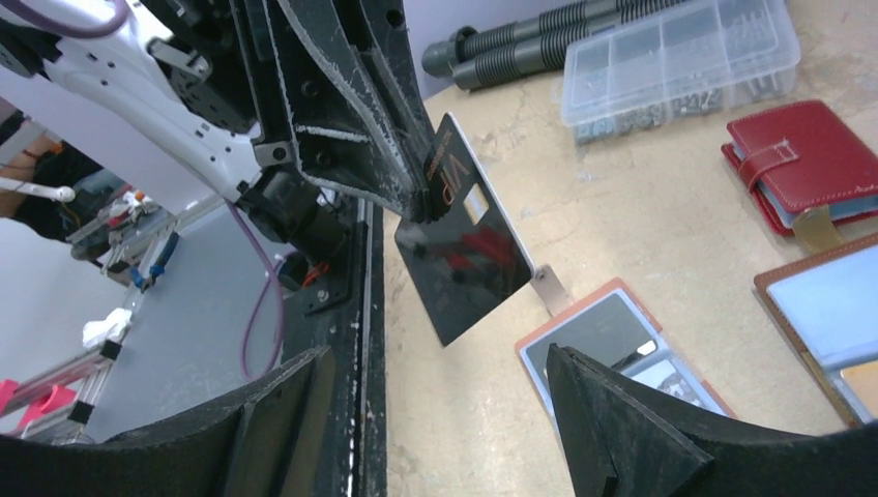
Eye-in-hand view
If you faced the camera, which of your ears, right or left, would be nearer to the red wallet located at [799, 159]?
Answer: left
For the light blue card located at [824, 299] to be kept by the crop, which half of the frame should be trimmed off, left or right?
Answer: left
If I tell someone to run a cable straight from the camera to one object, which needs more cable, the black card located at [465, 256] or the red wallet located at [799, 159]?
Answer: the red wallet
Would a camera move just long enough to touch the black card located at [465, 256] be too short to touch the light blue card located at [824, 299]?
Answer: yes
If this photo were printed on thin paper and held up to a light, would the black card located at [465, 256] look to the left or right of the red wallet located at [799, 159] when seen from the back?
Answer: right
With x increasing toward the image's left edge, which of the black card located at [465, 256] or the light blue card located at [824, 299] has the larger x?
Answer: the black card
